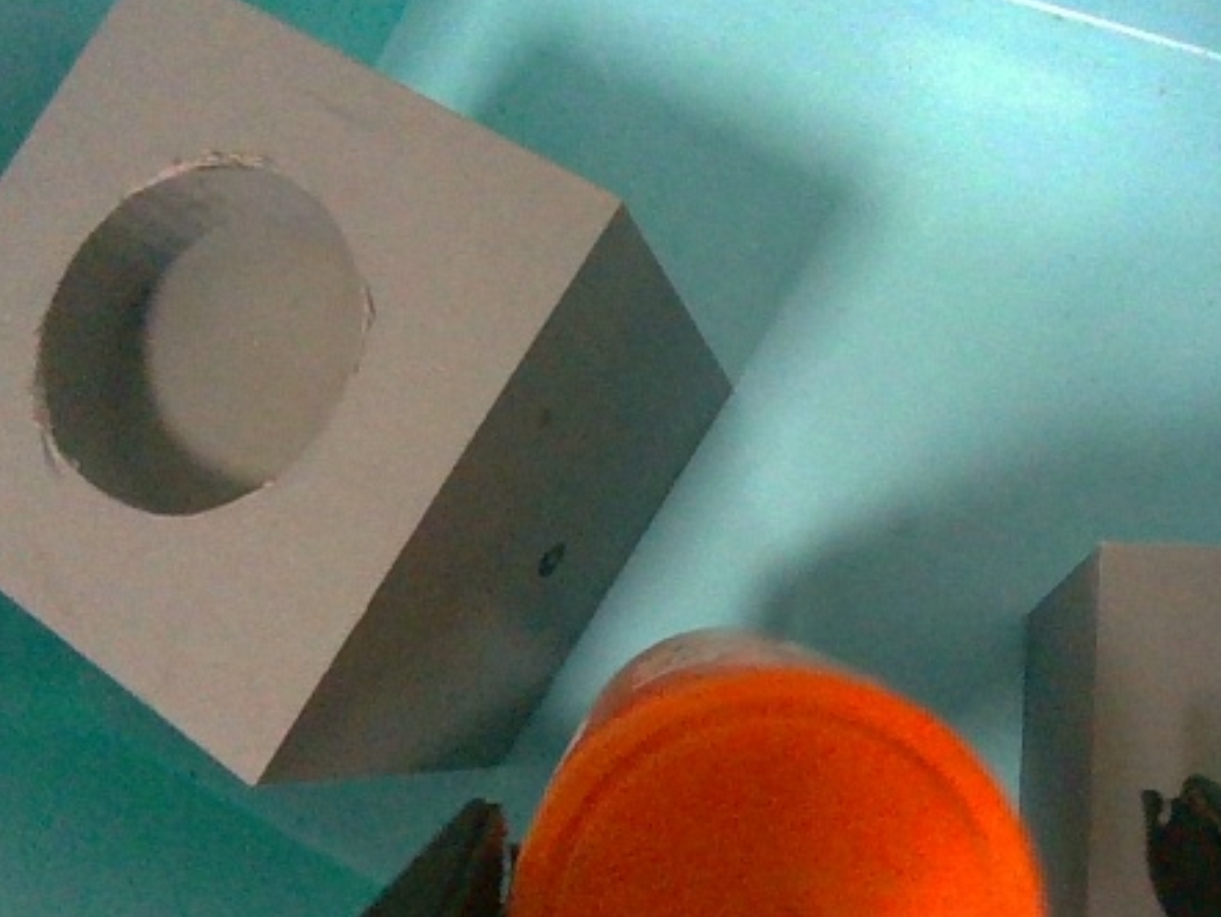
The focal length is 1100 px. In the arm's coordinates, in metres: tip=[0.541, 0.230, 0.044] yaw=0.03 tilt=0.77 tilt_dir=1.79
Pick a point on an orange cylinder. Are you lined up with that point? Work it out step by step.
Orange cylinder: at (780, 910)
Going straight down, the gripper lands at: (785, 812)
Error right in the picture ≈ 0.001 m
Error up in the picture ≈ -0.007 m
Picture right, in the arm's axes = (cos(yaw), sin(yaw)) = (cos(0.03), sin(0.03)) = (1.000, 0.030)
Picture up, in the arm's axes = (-sin(yaw), cos(yaw)) = (-0.030, 1.000)
Move = error right × picture right + error up × picture up = 0.001 × (1.000, 0.030) + (-0.007) × (-0.030, 1.000) = (0.001, -0.007) m
New position = tip + move = (0.541, 0.230) + (0.001, -0.007) = (0.542, 0.223) m
Distance to move = √(0.001² + (-0.007)²) = 0.007 m
Lined up (within 0.02 m)? 0.007 < 0.02, so yes
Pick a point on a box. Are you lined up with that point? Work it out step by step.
Box: at (288, 385)
Going straight down, the gripper lands at: (785, 812)
Error right in the picture ≈ -0.076 m
Error up in the picture ≈ 0.060 m
Picture right, in the arm's axes = (cos(yaw), sin(yaw)) = (cos(0.03), sin(0.03)) = (1.000, 0.030)
Picture up, in the arm's axes = (-sin(yaw), cos(yaw)) = (-0.030, 1.000)
Move = error right × picture right + error up × picture up = -0.076 × (1.000, 0.030) + 0.060 × (-0.030, 1.000) = (-0.078, 0.058) m
New position = tip + move = (0.541, 0.230) + (-0.078, 0.058) = (0.463, 0.288) m
Distance to move = √((-0.078)² + 0.058²) = 0.097 m
Lined up (within 0.02 m)? 0.097 ≥ 0.02, so no
